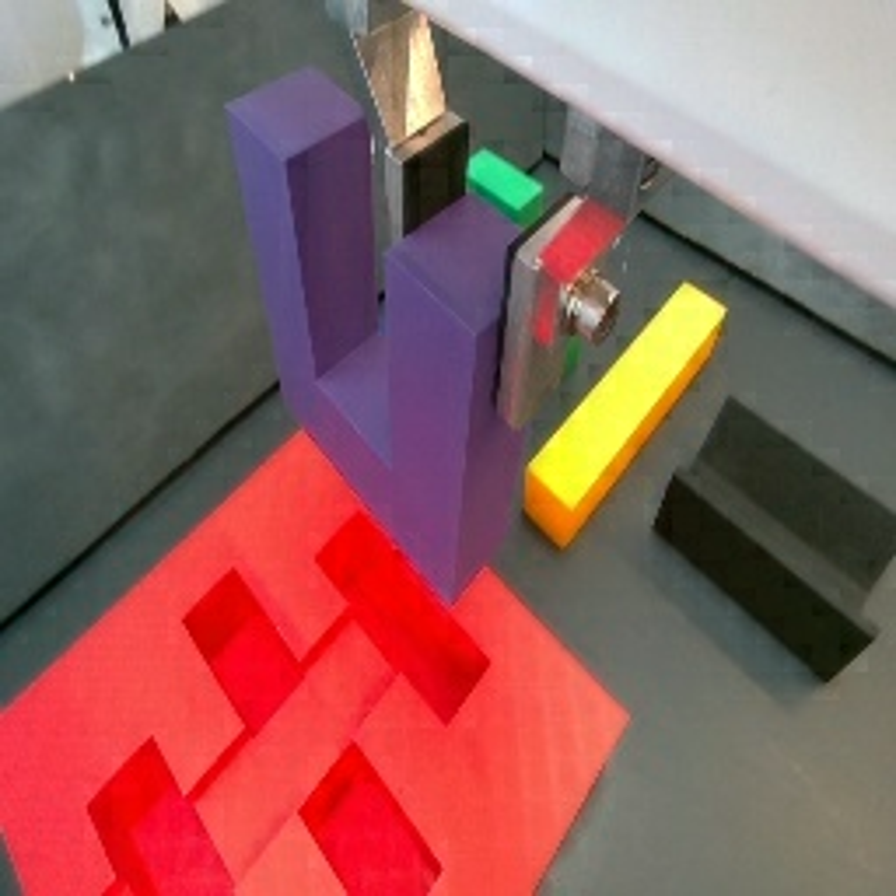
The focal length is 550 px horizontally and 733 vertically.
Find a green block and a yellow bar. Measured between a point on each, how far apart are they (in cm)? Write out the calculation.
Green block: at (512, 190), depth ≈ 39.8 cm
Yellow bar: at (614, 421), depth ≈ 37.4 cm
Gap across the image ≈ 14.3 cm
Depth gap = 39.8 − 37.4 = 2.4 cm
Straight-line distance = √(gap across the image² + depth gap²) = √(14.3² + 2.4²) = 14.5 cm
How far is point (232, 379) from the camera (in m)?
0.425
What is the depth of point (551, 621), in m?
0.347
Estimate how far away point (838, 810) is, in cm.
29.1
